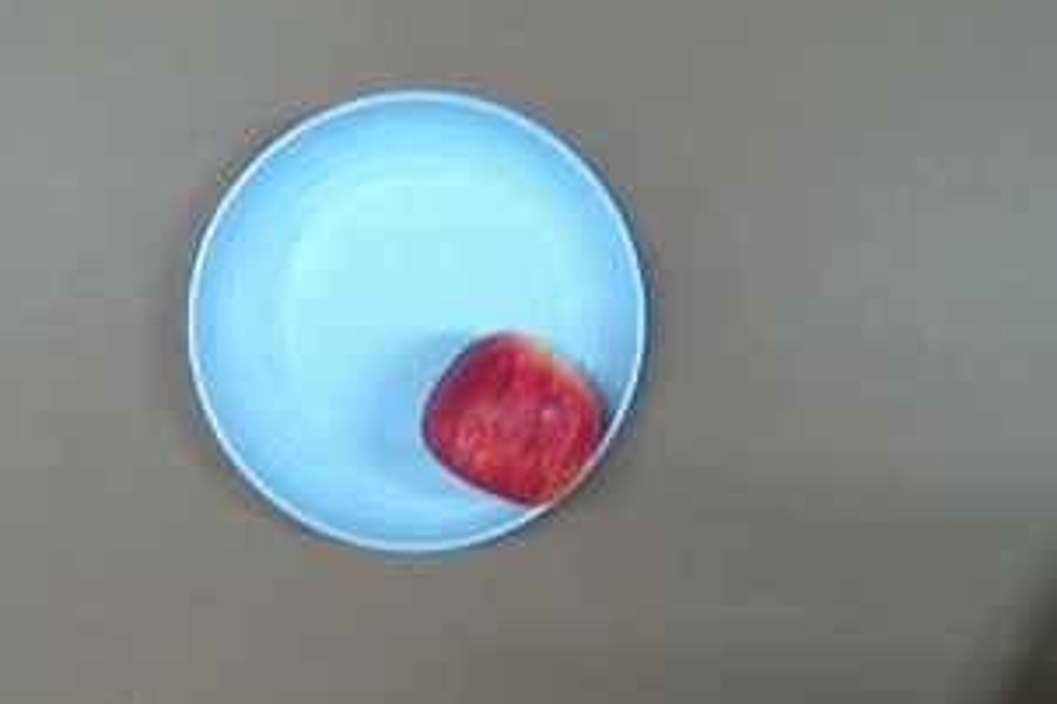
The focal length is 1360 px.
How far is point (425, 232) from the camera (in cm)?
60.5
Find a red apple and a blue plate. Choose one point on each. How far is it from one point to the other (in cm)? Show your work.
Red apple: at (512, 415), depth ~ 56.8 cm
Blue plate: at (411, 222), depth ~ 60.4 cm
Offset in the image plane ~ 9.6 cm
Depth offset = 60.4 - 56.8 = 3.6 cm
Distance = sqrt(offset in the image plane**2 + depth offset**2) = sqrt(9.6**2 + 3.6**2) = 10.3 cm
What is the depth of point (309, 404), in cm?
61.4
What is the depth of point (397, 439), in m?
0.61
